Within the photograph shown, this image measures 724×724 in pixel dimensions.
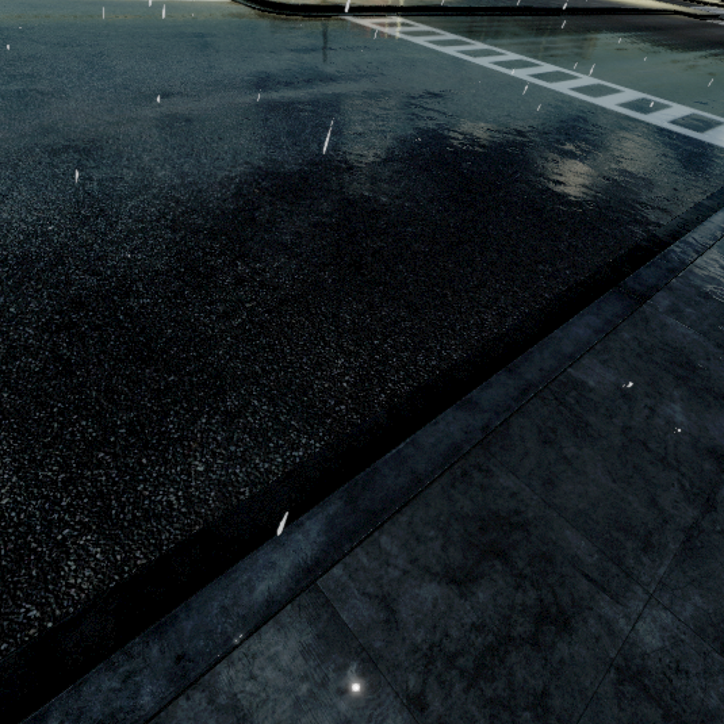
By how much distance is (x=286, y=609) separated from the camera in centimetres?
219

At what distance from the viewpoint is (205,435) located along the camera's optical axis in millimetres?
3173

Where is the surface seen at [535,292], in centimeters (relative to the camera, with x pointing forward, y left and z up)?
(473, -194, 77)

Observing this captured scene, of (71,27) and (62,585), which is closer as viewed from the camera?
(62,585)

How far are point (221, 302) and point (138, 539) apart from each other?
2248 millimetres

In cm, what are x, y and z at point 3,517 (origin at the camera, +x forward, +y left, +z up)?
(269, 212, -92)

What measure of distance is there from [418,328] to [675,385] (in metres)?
2.24

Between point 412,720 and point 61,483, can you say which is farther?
point 61,483

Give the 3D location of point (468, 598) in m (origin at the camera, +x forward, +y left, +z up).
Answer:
(2.27, -0.57, -1.25)

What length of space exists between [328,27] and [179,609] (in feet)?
56.6

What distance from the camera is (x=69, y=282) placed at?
13.9 ft

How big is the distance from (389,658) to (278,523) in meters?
0.99

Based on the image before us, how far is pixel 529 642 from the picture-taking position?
7.05 feet

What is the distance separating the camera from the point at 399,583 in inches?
90.8

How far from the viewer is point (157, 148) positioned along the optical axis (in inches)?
257

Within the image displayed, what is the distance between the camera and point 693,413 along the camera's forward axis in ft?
10.8

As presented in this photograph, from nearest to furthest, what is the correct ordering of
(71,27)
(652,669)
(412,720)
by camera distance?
(412,720)
(652,669)
(71,27)

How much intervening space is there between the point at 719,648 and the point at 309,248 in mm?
4668

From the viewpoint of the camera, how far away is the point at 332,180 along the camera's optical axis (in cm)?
628

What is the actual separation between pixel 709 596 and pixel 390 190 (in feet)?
18.5

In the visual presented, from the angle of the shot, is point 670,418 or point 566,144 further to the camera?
point 566,144

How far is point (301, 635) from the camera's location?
2120 millimetres

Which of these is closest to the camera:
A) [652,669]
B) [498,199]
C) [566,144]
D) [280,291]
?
[652,669]
